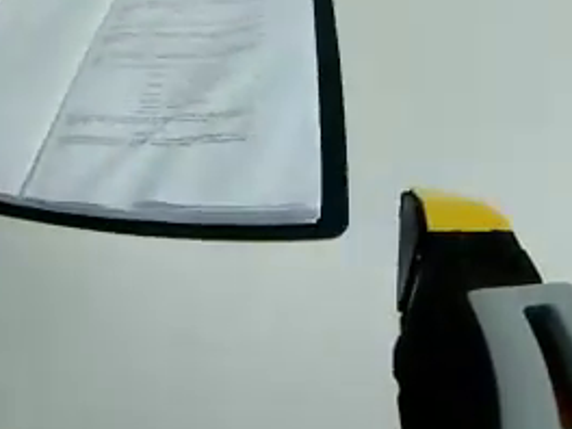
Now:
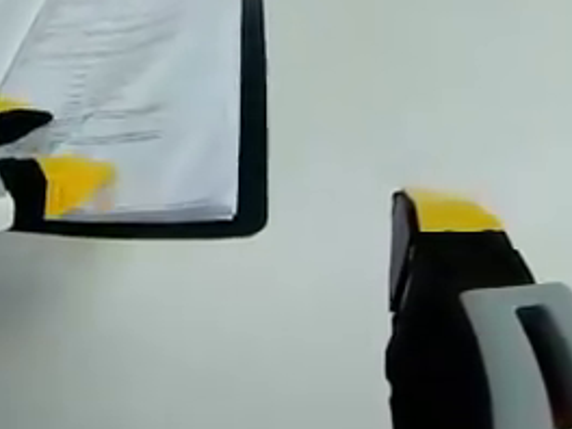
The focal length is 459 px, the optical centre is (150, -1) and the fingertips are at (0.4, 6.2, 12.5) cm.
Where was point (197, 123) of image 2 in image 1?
[281, 130]
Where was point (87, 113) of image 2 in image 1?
[169, 115]
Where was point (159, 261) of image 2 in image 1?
[239, 260]
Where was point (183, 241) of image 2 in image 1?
[264, 242]
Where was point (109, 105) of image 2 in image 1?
[191, 108]
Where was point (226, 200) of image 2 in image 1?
[311, 204]
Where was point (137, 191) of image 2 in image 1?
[223, 192]
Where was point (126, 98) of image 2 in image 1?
[209, 102]
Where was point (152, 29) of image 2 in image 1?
[232, 37]
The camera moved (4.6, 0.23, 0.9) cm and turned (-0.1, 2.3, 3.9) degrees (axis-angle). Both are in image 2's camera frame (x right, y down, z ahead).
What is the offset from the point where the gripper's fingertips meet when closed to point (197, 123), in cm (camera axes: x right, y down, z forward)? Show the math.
Same point in image 1: (281, 130)
Lens distortion: too large to triangulate
Depth ≈ 25.0 cm
Right of the camera ≈ 2.6 cm
Down from the camera ≈ 7.0 cm
From the fingertips = (right, down, depth) - fingertips = (2.6, 7.0, 25.0) - (0.4, 6.2, 12.5) = (2.2, 0.8, 12.5) cm
Between the fingers? no
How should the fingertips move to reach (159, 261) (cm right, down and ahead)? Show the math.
Same point in image 1: (239, 260)
Lens distortion: too large to triangulate
Depth ≈ 19.9 cm
Right of the camera ≈ 0.4 cm
Down from the camera ≈ 12.8 cm
From the fingertips = (right, down, depth) - fingertips = (0.4, 12.8, 19.9) - (0.4, 6.2, 12.5) = (0.0, 6.6, 7.4) cm
Between the fingers? no
